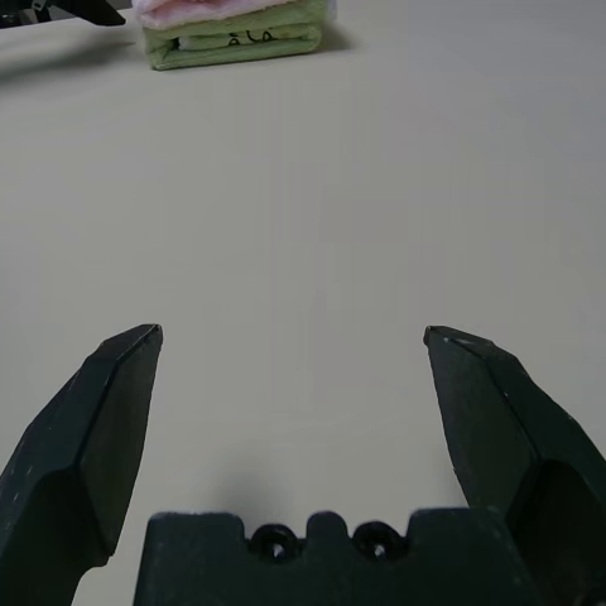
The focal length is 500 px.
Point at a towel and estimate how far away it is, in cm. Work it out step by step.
Pixel: (280, 30)
Edge pixels: (146, 48), (322, 23)
Span in the image = √((322 − 146)² + (48 − 23)²) = 178 px
True span ≈ 16.5 cm
Distance = focal length × true span / span in the image = 500 × 16.5 / 178 = 46.3 cm
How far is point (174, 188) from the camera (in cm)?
29.5
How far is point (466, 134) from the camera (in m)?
0.333
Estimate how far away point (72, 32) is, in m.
0.566
